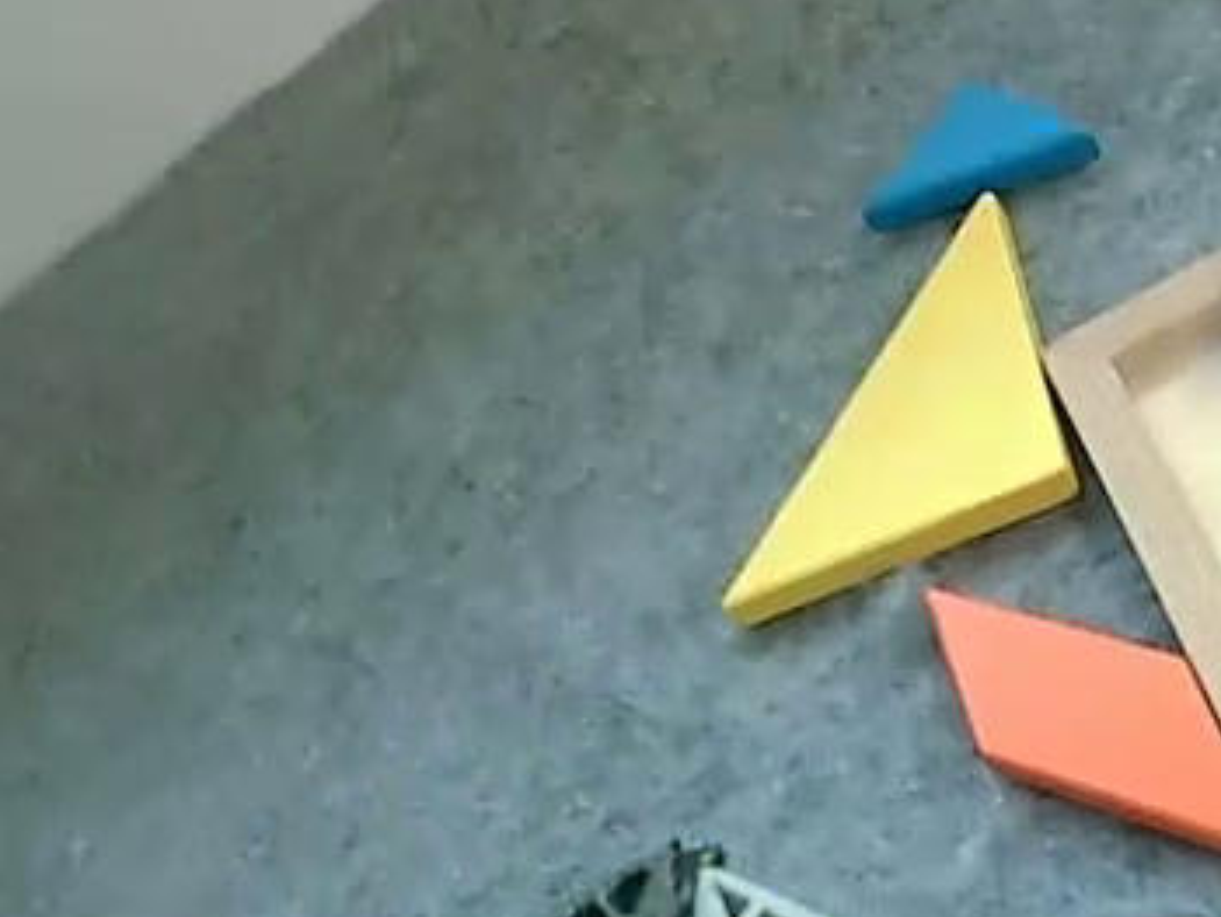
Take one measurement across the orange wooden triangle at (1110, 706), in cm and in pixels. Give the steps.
Real span ≈ 2.6 cm
Edges: (1079, 800), (1131, 644)
Apparent span = √((1131 − 1079)² + (800 − 644)²) = 164 px
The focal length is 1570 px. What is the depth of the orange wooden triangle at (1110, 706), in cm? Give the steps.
Depth = focal length × real span ÷ apparent span = 1570 × 2.6 ÷ 164 = 24.9 cm
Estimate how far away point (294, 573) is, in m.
0.364
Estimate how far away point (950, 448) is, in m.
0.278
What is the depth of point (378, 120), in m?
0.430
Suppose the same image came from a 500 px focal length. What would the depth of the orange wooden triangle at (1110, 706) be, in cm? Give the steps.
Depth = focal length × real span ÷ apparent span = 500 × 2.6 ÷ 164 = 7.9 cm
